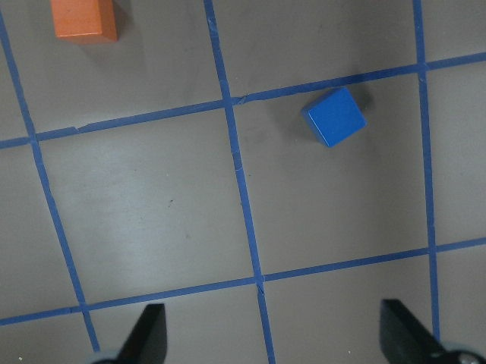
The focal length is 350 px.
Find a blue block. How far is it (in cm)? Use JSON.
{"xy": [332, 117], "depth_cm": 38.7}
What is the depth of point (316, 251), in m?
0.475
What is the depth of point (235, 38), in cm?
41.5
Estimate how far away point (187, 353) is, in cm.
50.8
